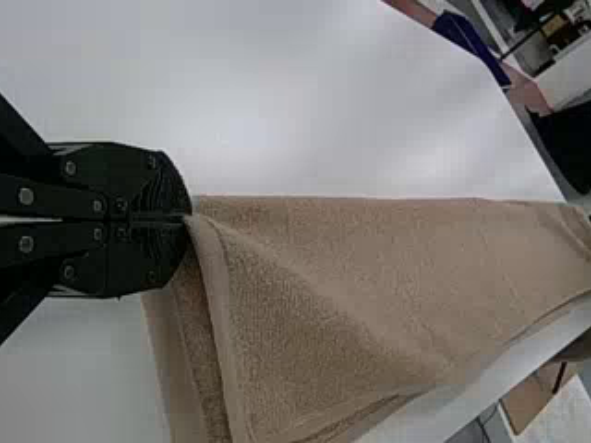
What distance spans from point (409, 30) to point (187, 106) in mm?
537

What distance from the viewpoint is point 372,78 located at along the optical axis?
49.8cm

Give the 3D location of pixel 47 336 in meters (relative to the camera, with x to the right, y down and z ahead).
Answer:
(-0.107, 0.050, 0.180)

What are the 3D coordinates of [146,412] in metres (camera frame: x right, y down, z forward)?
(-0.068, 0.088, 0.188)

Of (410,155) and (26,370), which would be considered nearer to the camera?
(26,370)

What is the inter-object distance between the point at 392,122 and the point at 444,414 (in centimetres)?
31.9

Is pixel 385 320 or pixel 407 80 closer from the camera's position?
pixel 385 320

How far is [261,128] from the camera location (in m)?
0.328

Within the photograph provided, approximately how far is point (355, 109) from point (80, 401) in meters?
0.363

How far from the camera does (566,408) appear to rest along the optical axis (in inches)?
73.13

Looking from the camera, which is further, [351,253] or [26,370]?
[351,253]

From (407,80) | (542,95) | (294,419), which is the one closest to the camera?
(294,419)

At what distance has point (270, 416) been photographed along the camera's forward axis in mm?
215

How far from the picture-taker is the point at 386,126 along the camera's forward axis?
461mm

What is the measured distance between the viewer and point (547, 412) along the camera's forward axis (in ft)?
5.746

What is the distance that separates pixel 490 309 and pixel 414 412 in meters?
0.166

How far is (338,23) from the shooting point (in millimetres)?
515

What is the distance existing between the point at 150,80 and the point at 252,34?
14.2 cm

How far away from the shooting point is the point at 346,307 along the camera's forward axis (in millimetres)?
276

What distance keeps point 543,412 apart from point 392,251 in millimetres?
1930

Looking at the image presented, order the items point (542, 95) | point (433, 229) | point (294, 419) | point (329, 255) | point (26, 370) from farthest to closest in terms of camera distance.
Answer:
point (542, 95), point (433, 229), point (329, 255), point (294, 419), point (26, 370)

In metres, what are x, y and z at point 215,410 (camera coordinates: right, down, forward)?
(-0.040, 0.095, 0.203)

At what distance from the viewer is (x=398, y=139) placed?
0.464m
